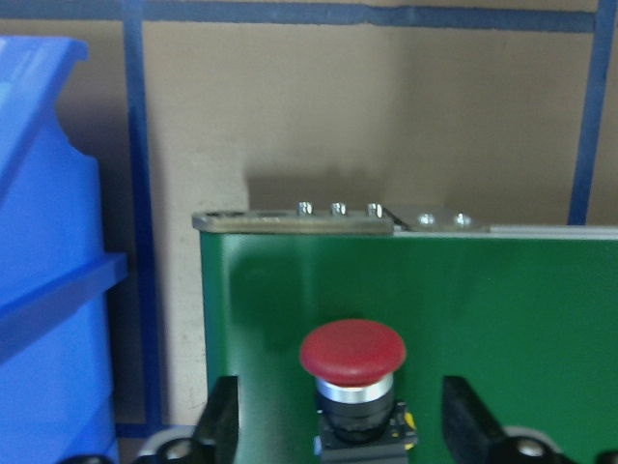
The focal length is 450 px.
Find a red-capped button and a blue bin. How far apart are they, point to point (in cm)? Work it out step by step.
Red-capped button: at (349, 352), depth ~ 17.3 cm
Blue bin: at (56, 270), depth ~ 19.6 cm
Offset in the image plane ~ 13.0 cm
Depth offset = 19.6 - 17.3 = 2.3 cm
Straight-line distance = sqrt(offset in the image plane**2 + depth offset**2) = sqrt(13.0**2 + 2.3**2) = 13.2 cm
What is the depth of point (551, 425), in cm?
19.8
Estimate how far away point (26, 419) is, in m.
0.18
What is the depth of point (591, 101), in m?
0.23
